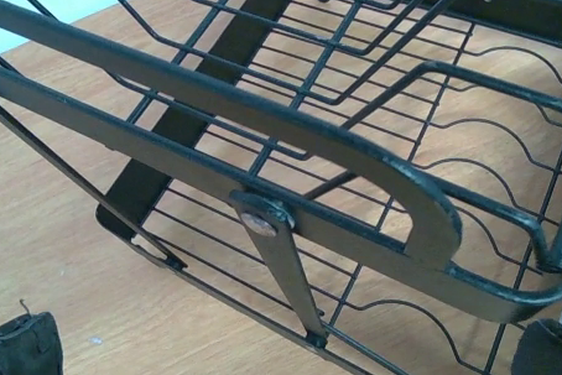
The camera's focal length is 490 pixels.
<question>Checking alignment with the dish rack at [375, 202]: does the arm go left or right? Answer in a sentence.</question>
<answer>Relative to the gripper, the dish rack is on the right.</answer>
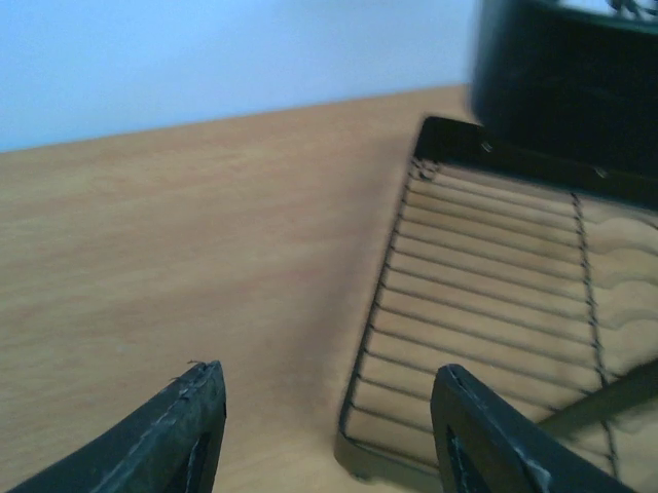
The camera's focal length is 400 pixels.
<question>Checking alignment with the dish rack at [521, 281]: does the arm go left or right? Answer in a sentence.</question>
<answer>Relative to the gripper, the dish rack is on the right.</answer>
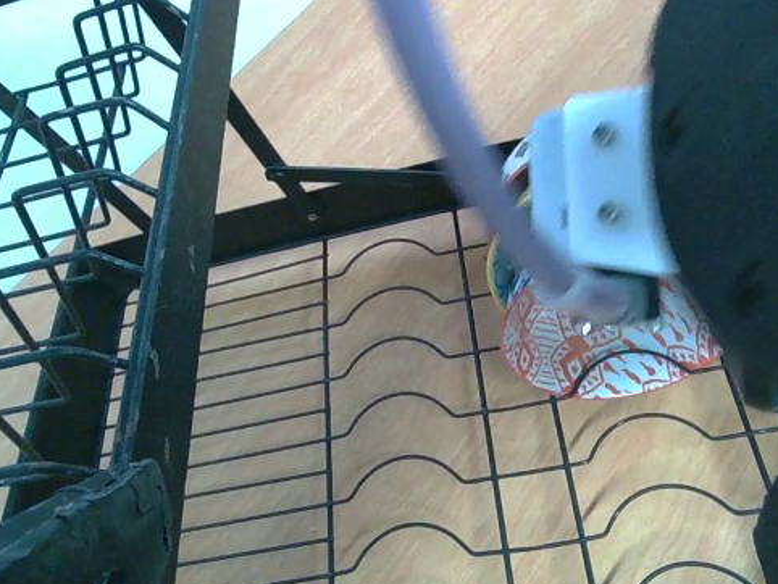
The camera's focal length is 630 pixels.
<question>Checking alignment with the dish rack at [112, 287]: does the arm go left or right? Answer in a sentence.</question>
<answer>Relative to the gripper, the dish rack is on the left.</answer>
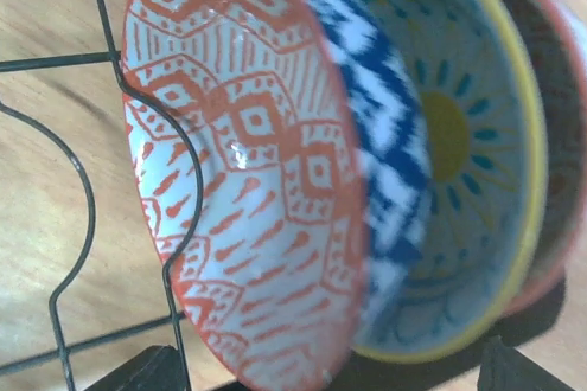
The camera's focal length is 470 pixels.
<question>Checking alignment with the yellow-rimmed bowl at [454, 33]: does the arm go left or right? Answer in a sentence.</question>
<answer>Relative to the gripper, the yellow-rimmed bowl at [454, 33] is on the right.</answer>
